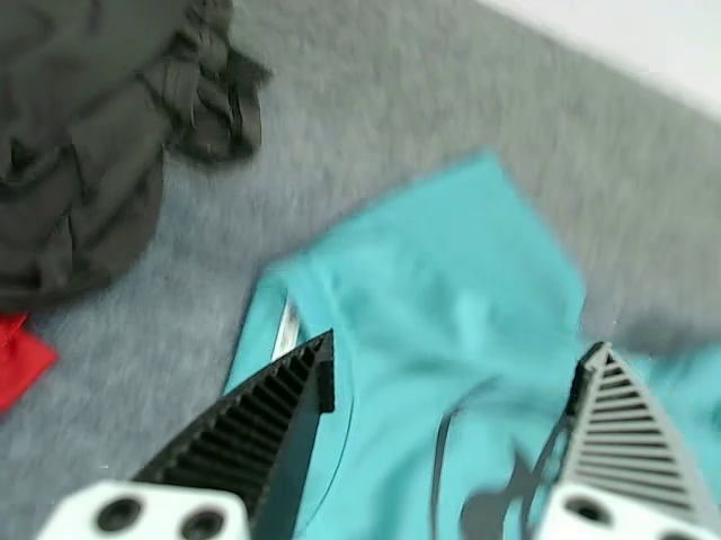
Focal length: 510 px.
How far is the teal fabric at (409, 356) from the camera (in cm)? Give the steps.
Real size ≈ 15.3 cm
Edges: (337, 226), (483, 488)
Apparent size = √((483 - 337)² + (488 - 226)²) = 300 px
Depth = focal length · real size / apparent size = 510 · 15.3 / 300 = 26.0 cm
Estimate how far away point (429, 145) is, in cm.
32.1
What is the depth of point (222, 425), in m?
0.09
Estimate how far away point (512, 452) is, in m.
0.25
